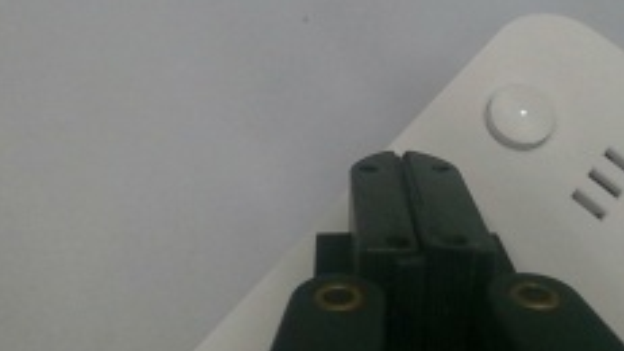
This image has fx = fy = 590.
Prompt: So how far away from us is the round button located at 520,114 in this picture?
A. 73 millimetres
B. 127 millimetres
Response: B

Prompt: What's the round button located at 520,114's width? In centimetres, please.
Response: 1.4 centimetres.

